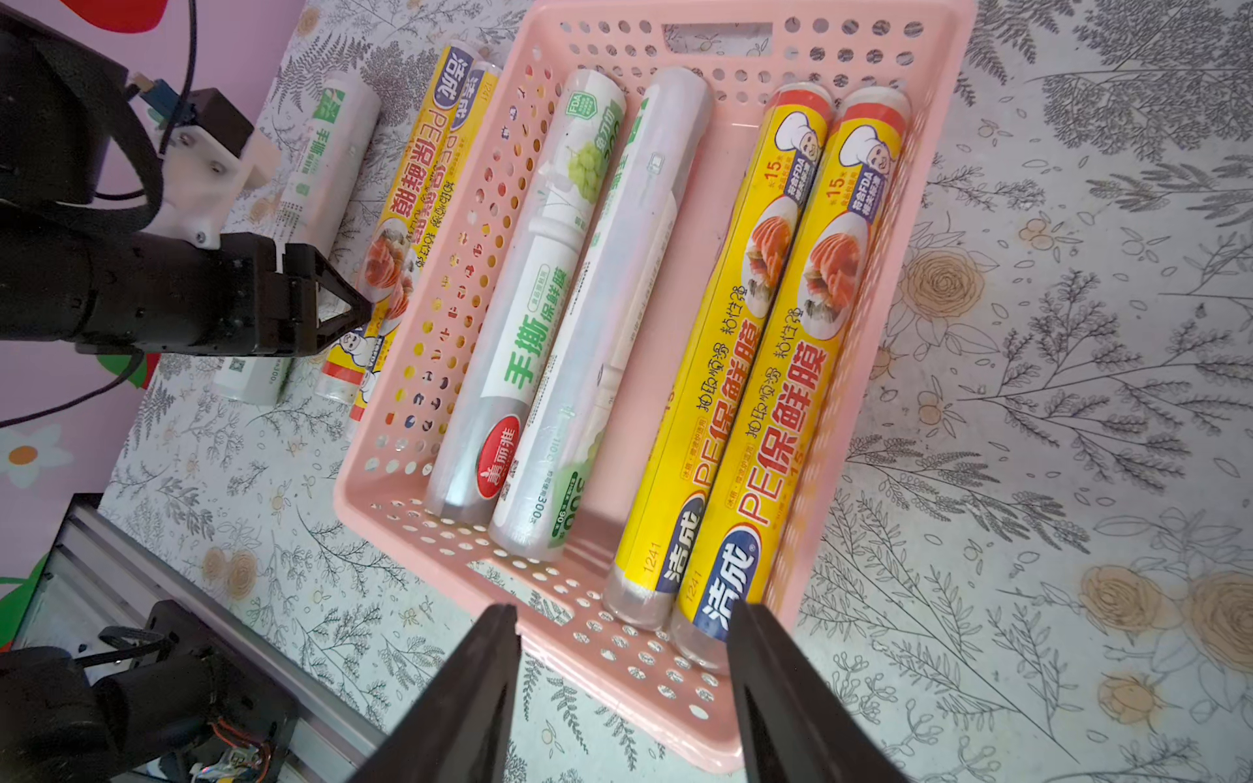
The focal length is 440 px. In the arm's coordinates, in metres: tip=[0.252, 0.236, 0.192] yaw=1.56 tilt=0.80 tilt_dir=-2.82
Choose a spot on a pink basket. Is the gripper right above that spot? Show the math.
Pink basket: pixel (889, 42)
Spot straight below the gripper: (709, 569)
Gap right in the picture ≈ 0.109 m
Gap up in the picture ≈ 0.247 m
Picture right, in the arm's axes = (cos(yaw), sin(yaw)) = (cos(1.56), sin(1.56)) = (0.011, 1.000)
Picture up, in the arm's axes = (-sin(yaw), cos(yaw)) = (-1.000, 0.011)
Move = gap right × picture right + gap up × picture up = 0.109 × (0.011, 1.000) + 0.247 × (-1.000, 0.011) = (-0.246, 0.112) m
Target = tip + move = (0.252, 0.236) + (-0.246, 0.112) = (0.006, 0.348) m
Length of the move = √((-0.246)² + 0.112²) = 0.270 m
Lined up (within 0.02 m)? 0.270 ≥ 0.02, so no
